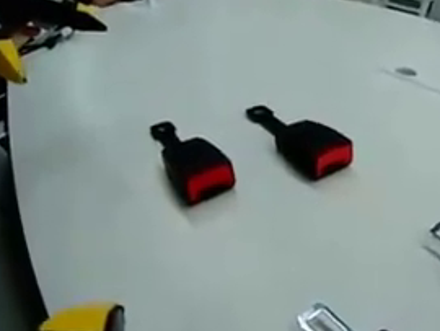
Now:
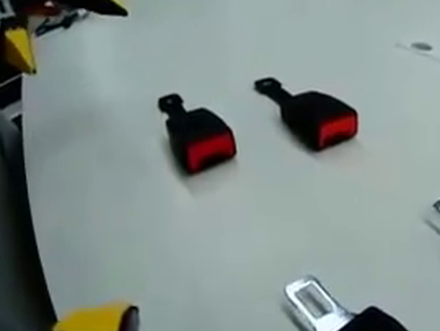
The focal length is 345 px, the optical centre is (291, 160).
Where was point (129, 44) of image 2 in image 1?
[115, 67]
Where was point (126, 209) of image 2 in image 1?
[125, 240]
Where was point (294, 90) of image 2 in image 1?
[287, 119]
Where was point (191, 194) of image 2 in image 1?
[191, 225]
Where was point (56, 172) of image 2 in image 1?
[48, 200]
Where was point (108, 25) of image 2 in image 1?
[92, 45]
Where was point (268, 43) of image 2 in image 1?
[254, 68]
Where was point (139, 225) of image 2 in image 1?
[140, 257]
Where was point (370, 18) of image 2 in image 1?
[353, 43]
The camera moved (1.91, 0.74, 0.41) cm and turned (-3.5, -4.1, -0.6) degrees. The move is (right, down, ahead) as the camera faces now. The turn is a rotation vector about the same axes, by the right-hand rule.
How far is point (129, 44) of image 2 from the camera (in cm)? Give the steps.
Same point in image 1: (115, 67)
Lens distortion: too large to triangulate
Depth by eye: about 57.6 cm
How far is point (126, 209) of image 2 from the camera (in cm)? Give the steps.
Same point in image 1: (125, 240)
Lens distortion: too large to triangulate
Depth by eye: about 25.6 cm
